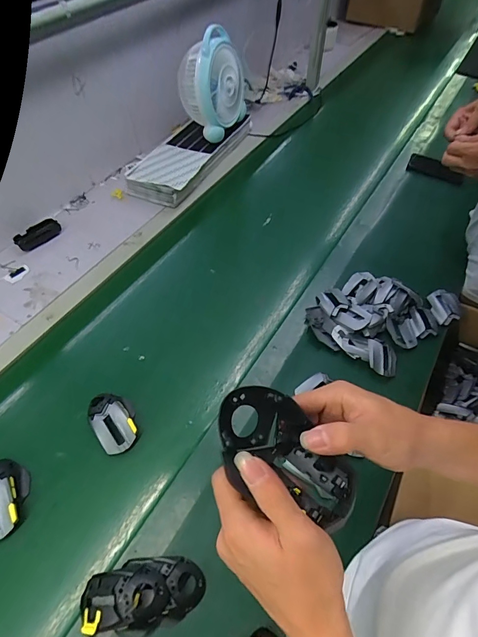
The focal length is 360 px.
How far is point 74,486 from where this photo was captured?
1.891 feet

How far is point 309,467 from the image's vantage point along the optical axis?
0.946 ft

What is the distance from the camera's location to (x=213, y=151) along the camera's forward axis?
1.034 metres

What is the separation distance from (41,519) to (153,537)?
176mm

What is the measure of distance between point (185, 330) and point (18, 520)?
41.4cm

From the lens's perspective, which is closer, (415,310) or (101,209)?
(415,310)

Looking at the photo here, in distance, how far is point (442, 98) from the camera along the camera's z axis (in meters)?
1.331

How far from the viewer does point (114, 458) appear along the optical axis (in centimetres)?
60.0

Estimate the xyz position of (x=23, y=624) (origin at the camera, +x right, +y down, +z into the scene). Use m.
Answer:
(-0.286, 0.407, 0.481)

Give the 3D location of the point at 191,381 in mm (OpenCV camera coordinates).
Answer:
(-92, 120, 695)

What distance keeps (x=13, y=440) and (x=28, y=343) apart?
18.8cm

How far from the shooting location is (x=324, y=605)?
22.5 centimetres

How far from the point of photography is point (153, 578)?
0.472m

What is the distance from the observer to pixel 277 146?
1217 mm

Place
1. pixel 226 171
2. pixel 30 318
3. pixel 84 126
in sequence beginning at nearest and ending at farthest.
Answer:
pixel 30 318 → pixel 84 126 → pixel 226 171

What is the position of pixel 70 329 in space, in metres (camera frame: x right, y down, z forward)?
(-0.341, 0.022, 0.736)

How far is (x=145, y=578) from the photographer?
18.44 inches

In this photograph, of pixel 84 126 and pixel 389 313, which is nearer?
pixel 389 313

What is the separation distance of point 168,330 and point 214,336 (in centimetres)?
9.6

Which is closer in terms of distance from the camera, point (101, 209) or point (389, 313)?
point (389, 313)

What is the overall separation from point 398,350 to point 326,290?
19.4 cm

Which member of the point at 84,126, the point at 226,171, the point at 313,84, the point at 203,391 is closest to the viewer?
the point at 203,391

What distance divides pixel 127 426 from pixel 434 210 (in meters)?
0.961
